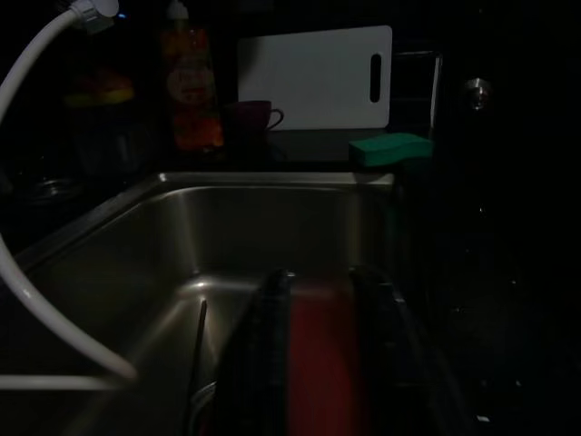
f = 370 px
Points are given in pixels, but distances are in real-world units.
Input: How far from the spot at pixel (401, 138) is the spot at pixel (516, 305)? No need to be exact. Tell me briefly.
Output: 38 cm or so.
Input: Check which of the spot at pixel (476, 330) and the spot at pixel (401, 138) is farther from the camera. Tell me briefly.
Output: The spot at pixel (401, 138) is the farther one.
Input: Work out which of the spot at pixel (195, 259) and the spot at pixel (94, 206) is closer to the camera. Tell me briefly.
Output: The spot at pixel (94, 206) is in front.
